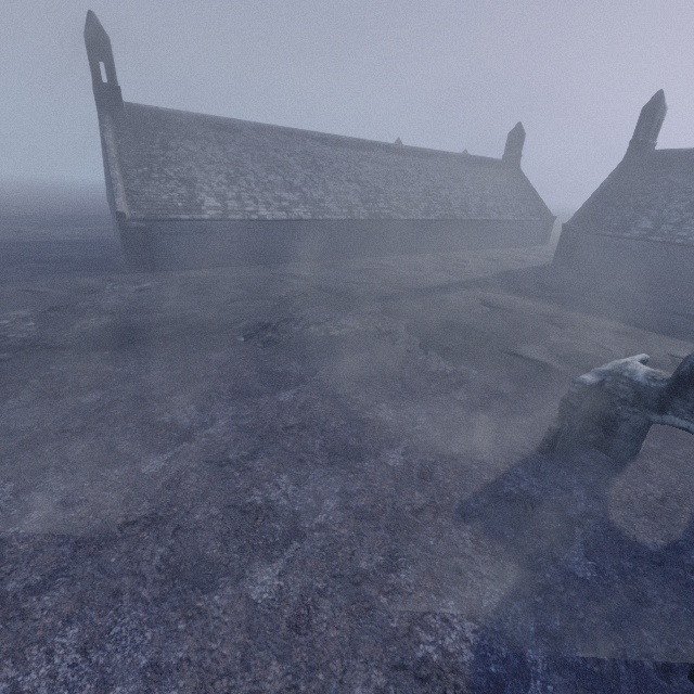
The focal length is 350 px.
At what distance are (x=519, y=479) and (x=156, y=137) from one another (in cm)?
2650

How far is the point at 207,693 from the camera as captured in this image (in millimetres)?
3732

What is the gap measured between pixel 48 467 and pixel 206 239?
1767 cm

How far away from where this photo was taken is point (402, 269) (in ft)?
80.4

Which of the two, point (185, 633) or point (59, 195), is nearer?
point (185, 633)

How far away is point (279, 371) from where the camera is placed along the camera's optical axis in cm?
1023

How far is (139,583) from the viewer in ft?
15.4

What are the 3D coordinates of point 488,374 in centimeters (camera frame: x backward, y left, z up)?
(-1075, -438, -86)

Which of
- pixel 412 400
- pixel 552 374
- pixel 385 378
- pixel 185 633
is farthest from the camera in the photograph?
pixel 552 374

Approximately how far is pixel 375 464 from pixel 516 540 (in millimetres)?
2671

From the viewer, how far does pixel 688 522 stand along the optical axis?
6.11m

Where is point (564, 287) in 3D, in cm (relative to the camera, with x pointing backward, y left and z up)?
(-2200, -1378, 375)

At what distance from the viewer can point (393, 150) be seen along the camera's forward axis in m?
33.1

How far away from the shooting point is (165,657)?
3.99 metres

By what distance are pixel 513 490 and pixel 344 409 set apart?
13.1 feet

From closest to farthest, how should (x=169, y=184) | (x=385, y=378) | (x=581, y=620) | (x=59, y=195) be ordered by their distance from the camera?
(x=581, y=620) < (x=385, y=378) < (x=169, y=184) < (x=59, y=195)

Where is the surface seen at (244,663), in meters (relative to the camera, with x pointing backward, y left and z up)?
(-3.98, 1.18, -3.63)

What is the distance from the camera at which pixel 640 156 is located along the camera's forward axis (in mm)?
28219

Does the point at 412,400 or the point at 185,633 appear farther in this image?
the point at 412,400

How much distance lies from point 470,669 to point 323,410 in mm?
5411

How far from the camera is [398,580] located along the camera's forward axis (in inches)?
194

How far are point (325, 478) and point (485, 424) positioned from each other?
421 centimetres

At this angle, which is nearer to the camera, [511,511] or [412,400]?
[511,511]
